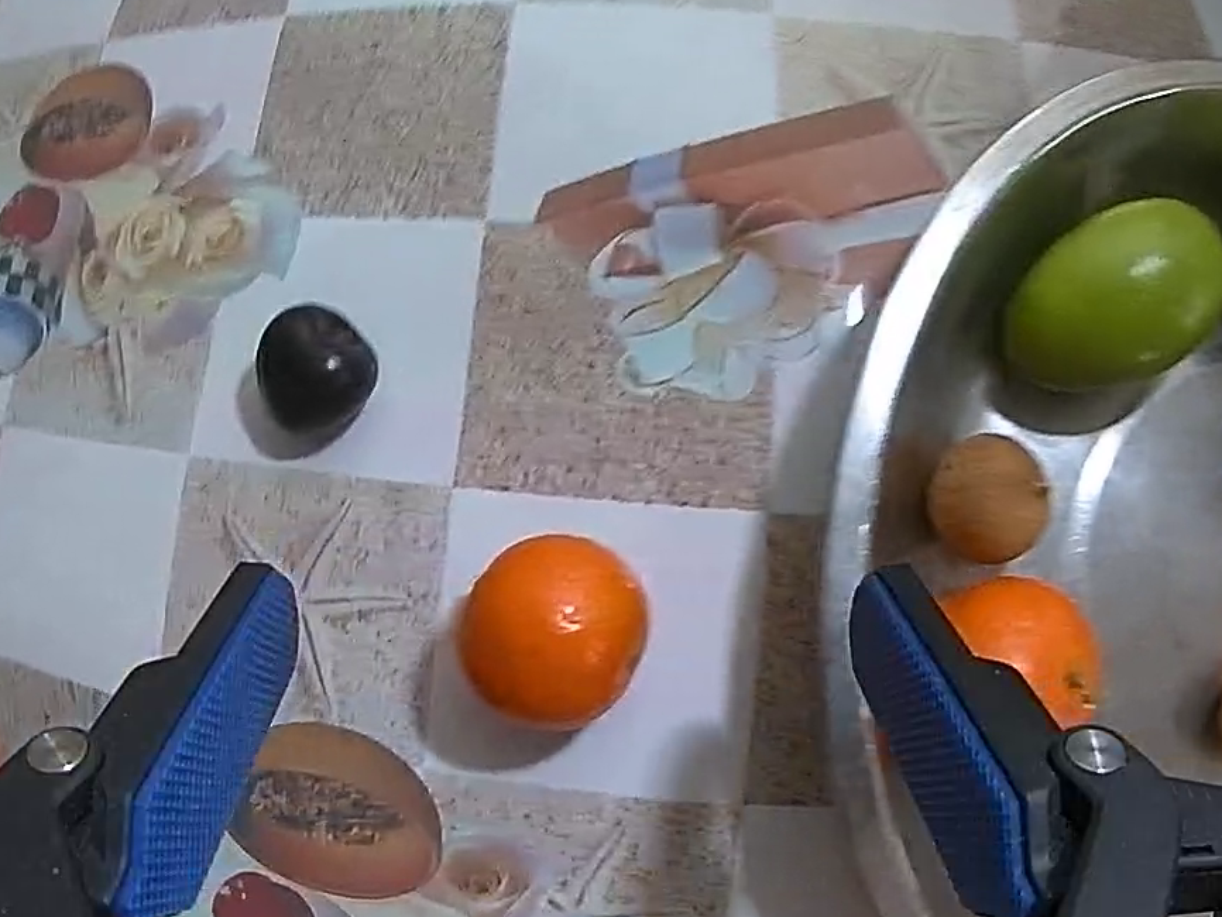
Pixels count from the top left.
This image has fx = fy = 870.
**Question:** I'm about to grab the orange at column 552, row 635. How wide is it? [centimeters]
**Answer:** Approx. 3.1 centimetres

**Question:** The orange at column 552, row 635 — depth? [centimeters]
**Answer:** Approx. 13.8 centimetres

